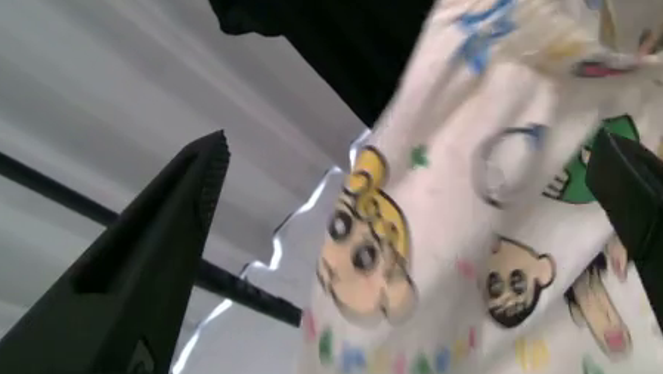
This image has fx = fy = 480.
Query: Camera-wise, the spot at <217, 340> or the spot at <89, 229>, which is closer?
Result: the spot at <89, 229>
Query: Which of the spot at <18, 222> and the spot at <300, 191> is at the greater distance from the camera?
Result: the spot at <300, 191>
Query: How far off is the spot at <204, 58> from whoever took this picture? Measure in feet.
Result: 4.2 ft
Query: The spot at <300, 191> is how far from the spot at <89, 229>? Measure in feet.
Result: 2.1 ft
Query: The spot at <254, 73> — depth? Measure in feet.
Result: 4.5 ft
